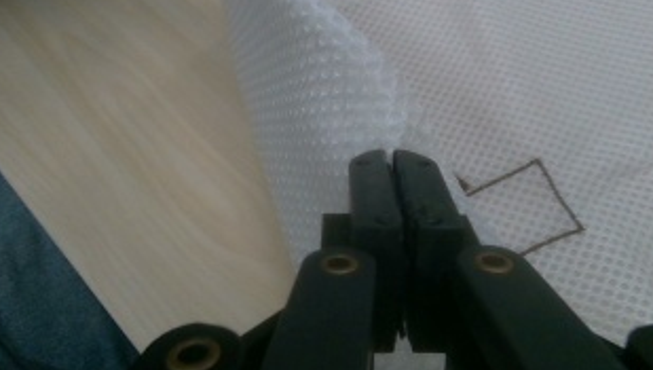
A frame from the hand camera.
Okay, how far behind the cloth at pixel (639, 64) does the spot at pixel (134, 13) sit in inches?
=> 2.0 in.
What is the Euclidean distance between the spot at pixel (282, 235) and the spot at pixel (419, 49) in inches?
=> 4.3 in.
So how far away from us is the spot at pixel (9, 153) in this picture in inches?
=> 9.0 in.
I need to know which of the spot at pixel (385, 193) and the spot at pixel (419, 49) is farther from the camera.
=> The spot at pixel (419, 49).
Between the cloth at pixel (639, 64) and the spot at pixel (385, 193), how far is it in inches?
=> 7.0 in.
